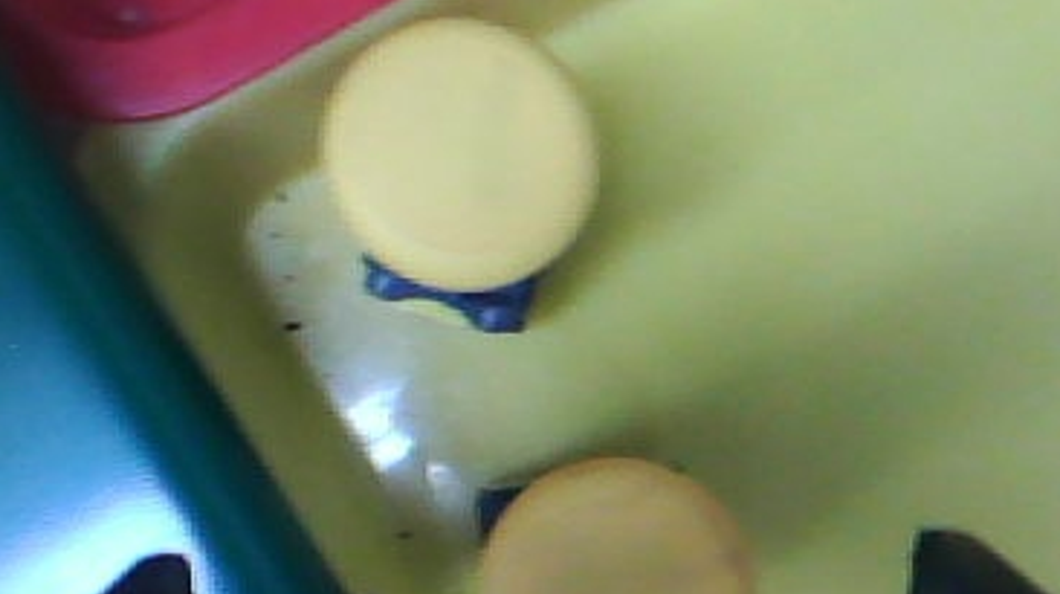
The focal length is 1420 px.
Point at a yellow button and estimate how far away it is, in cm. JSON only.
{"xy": [459, 152], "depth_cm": 19.7}
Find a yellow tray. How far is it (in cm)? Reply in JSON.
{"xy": [1026, 65], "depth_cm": 28.0}
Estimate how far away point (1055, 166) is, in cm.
27.8
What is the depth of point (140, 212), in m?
0.240
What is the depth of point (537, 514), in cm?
19.5
